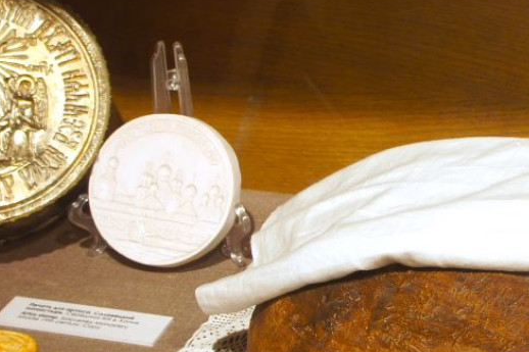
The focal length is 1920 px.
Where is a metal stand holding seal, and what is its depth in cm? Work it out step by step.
Pixel: (167, 184)
Opposite edges: (161, 42), (167, 264)
Size in the image = √((167 - 161)² + (264 - 42)²) = 222 px
Real size ≈ 14.0 cm
Depth = focal length × real size / size in the image = 1920 × 14.0 / 222 = 121.1 cm
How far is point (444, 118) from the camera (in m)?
1.27
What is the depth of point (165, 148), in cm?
120.7
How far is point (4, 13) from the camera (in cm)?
123.9
